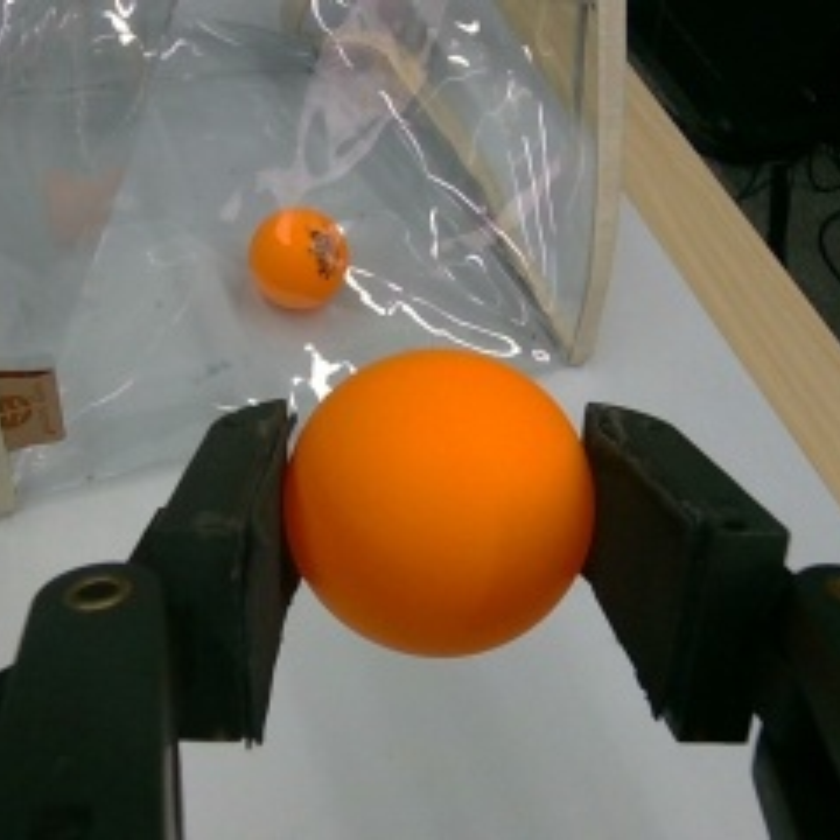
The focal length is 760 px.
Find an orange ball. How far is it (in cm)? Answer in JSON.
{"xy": [299, 246], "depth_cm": 29.5}
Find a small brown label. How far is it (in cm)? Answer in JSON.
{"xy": [26, 393], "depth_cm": 22.5}
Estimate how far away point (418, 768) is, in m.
0.247
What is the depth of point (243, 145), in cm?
35.7
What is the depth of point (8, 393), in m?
0.223
